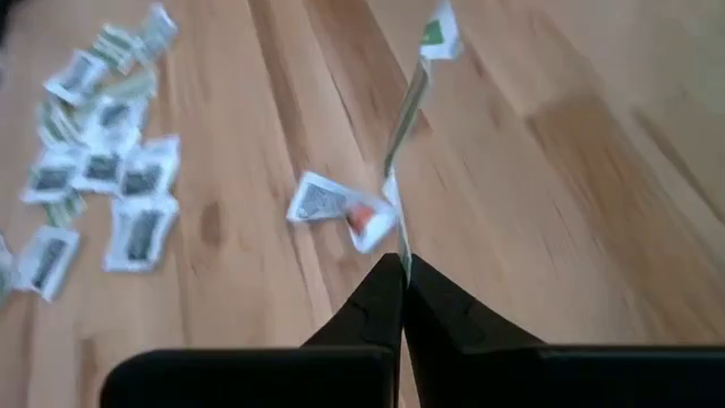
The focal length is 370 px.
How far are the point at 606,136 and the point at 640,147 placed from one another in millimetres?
15

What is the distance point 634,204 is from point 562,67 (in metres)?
0.083

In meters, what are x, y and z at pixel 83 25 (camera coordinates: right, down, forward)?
(-0.310, -0.193, 0.394)

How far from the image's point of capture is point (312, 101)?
0.814 ft

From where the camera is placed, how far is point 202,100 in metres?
0.286

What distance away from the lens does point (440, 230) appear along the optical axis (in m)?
0.188

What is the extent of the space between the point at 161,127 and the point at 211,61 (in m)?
0.067

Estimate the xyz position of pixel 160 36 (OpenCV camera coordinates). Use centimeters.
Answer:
(-19.1, -15.2, 33.3)

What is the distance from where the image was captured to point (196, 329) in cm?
21.5

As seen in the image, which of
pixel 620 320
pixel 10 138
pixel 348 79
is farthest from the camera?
pixel 10 138

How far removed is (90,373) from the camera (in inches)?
9.01

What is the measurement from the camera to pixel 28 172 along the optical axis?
0.328 m

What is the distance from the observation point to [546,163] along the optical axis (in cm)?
18.2

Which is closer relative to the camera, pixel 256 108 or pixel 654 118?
pixel 654 118

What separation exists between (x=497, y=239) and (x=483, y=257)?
1.1 centimetres

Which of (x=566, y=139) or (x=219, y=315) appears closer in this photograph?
(x=566, y=139)

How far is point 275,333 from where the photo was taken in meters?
0.198
